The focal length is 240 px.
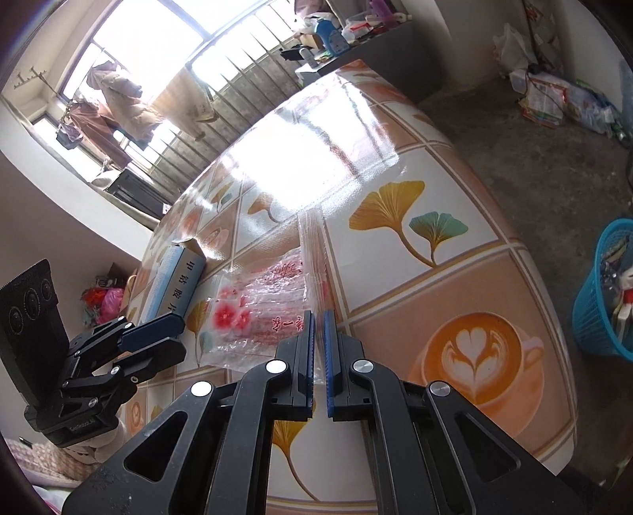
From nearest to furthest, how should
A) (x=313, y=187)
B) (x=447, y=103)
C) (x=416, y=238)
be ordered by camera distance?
(x=416, y=238)
(x=313, y=187)
(x=447, y=103)

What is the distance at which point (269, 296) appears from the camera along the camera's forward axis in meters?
0.16

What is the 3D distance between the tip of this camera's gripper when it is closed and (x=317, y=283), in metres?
0.03

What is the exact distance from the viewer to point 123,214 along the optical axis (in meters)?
1.20

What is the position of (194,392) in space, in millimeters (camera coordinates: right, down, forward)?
(-41, 41, 61)

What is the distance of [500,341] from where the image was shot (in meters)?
0.08

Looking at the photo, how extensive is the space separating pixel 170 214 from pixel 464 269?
64.4cm

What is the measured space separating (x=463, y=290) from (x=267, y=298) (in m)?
0.12

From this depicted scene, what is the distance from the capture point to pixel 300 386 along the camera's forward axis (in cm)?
7.5

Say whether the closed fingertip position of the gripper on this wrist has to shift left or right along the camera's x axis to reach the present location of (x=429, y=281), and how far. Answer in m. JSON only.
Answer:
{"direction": "right", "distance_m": 0.051}

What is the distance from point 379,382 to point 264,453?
0.04 m

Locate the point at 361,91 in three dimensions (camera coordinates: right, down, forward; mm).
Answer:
(48, -220, 256)

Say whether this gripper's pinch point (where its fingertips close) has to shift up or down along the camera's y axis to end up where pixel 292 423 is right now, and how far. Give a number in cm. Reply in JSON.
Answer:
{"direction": "down", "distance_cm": 5.3}

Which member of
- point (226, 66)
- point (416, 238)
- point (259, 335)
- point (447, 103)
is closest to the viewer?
point (416, 238)

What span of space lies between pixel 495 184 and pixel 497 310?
0.73 m

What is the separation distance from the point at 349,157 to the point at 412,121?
0.232 feet

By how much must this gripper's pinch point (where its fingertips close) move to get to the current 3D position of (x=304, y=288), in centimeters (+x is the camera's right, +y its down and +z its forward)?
(-1.3, -2.0, 1.9)

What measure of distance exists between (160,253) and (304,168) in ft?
1.23

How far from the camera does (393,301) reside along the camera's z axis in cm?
11.7

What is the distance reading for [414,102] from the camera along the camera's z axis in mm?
954

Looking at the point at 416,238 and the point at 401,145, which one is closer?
the point at 416,238

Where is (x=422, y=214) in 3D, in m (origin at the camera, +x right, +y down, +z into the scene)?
(0.057, -0.027, 0.131)

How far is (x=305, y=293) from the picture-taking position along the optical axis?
14.6 cm

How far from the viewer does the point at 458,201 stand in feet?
0.41

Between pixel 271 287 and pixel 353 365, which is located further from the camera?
pixel 271 287

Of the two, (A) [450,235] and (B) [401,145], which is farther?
(B) [401,145]

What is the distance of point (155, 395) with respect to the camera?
0.20m
